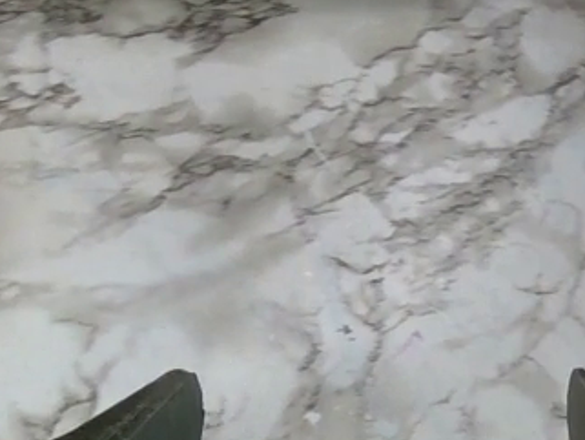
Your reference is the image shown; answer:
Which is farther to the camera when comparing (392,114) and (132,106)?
(392,114)

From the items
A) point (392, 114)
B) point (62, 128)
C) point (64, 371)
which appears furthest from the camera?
point (392, 114)

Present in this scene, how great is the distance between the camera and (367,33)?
43.9cm

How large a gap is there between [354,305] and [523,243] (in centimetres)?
11.5

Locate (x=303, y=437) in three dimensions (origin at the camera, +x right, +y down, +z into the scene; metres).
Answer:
(0.006, 0.104, 0.374)

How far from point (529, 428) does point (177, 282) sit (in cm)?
20.5

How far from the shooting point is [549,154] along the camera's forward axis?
0.463 metres

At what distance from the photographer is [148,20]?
0.399 m

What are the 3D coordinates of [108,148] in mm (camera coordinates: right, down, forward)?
(-81, -31, 378)

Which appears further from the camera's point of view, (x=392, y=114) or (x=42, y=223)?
(x=392, y=114)

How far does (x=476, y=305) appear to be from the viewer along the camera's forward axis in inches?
16.63

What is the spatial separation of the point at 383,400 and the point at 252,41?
0.633ft

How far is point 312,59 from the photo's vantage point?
0.424m

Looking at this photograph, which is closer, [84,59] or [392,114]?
[84,59]

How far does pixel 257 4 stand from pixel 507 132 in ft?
0.517

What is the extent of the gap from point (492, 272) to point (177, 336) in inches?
6.95

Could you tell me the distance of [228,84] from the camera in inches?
15.94

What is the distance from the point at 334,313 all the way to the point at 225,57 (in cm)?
13.7

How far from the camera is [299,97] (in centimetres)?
41.6

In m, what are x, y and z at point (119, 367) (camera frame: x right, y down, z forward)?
(-0.074, 0.065, 0.356)

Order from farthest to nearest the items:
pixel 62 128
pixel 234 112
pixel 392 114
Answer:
pixel 392 114 → pixel 234 112 → pixel 62 128

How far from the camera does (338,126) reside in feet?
1.377

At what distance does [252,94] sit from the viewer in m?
0.408
